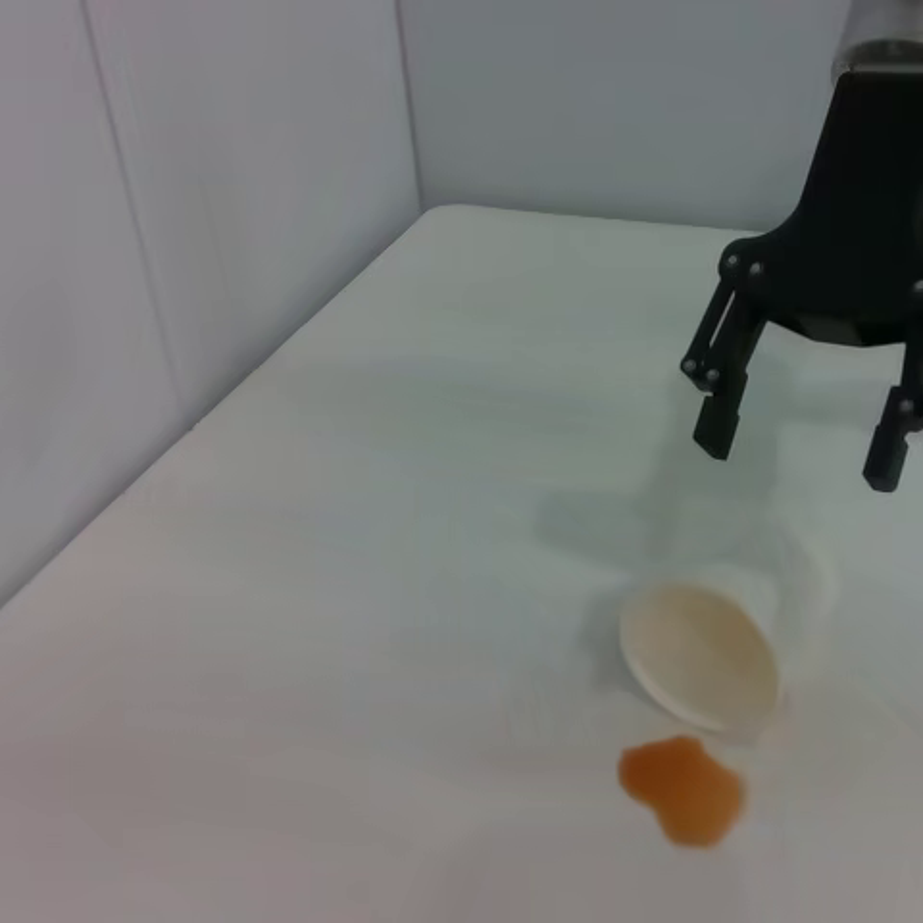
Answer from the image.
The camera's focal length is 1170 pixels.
how long is the stain
I need it in cm.

5.0

